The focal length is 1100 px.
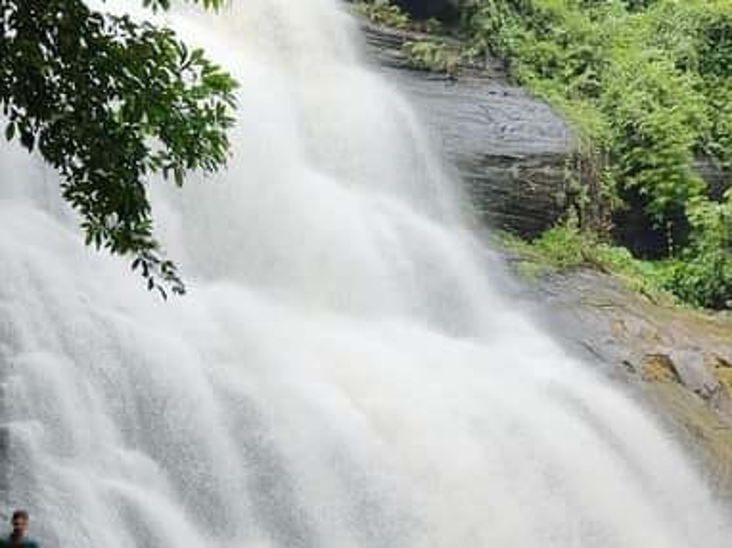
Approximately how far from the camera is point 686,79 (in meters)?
22.9

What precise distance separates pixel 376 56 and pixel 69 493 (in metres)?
14.1

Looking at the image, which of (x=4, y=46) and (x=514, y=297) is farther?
(x=514, y=297)

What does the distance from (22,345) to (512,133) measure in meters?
11.7

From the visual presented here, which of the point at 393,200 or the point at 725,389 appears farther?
the point at 393,200

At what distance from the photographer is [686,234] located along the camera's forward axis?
2080cm

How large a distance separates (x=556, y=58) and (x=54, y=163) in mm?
19137

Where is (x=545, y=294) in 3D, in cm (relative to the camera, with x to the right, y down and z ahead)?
(267, 31, 1695)

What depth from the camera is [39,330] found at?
34.2 feet

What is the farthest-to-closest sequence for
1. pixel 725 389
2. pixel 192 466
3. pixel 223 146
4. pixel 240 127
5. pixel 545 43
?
pixel 545 43, pixel 240 127, pixel 725 389, pixel 192 466, pixel 223 146

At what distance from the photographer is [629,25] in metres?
26.1

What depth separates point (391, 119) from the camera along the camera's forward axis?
19587 millimetres

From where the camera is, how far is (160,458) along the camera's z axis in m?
9.84

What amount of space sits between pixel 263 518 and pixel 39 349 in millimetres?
2648

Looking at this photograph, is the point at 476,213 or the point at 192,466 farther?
the point at 476,213

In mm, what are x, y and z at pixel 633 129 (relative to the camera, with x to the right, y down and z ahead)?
(4877, -2646, 21027)

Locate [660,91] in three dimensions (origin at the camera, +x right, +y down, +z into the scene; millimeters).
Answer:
(5586, -3486, 21963)

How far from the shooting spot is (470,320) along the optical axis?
1618 centimetres

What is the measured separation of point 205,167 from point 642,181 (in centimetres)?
1641

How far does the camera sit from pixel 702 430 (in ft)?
44.4

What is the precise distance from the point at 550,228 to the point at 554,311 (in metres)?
2.64

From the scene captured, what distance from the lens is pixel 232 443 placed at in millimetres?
10470

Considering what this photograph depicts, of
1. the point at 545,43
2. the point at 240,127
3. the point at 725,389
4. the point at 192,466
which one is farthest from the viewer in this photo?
the point at 545,43
